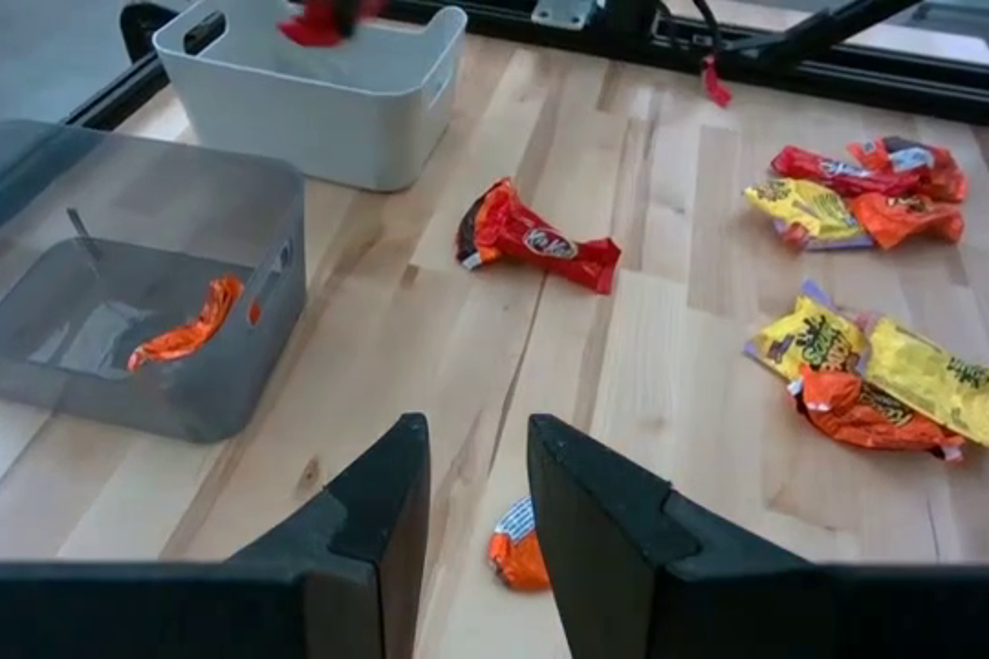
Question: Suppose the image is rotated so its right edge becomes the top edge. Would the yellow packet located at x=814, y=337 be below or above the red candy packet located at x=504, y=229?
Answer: Above

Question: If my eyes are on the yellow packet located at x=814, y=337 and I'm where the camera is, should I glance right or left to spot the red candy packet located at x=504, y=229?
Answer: Left

